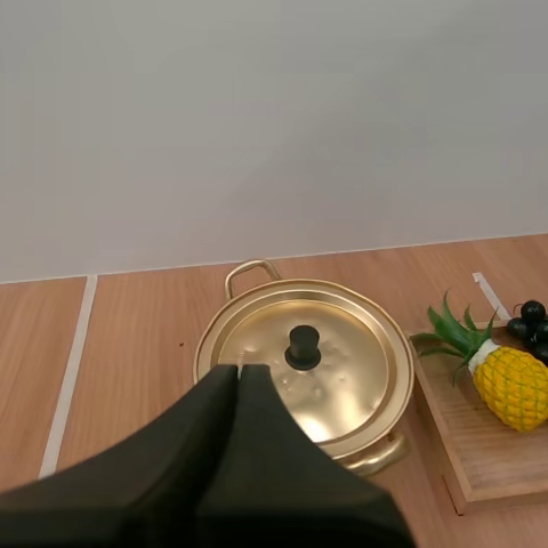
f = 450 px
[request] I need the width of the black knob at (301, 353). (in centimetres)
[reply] 2.2 cm
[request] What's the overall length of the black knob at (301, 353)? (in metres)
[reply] 0.034 m
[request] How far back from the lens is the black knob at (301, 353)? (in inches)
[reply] 12.9 in
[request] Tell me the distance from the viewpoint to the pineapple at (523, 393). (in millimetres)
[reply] 340 mm
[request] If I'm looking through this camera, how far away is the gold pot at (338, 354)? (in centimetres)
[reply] 34.8 cm
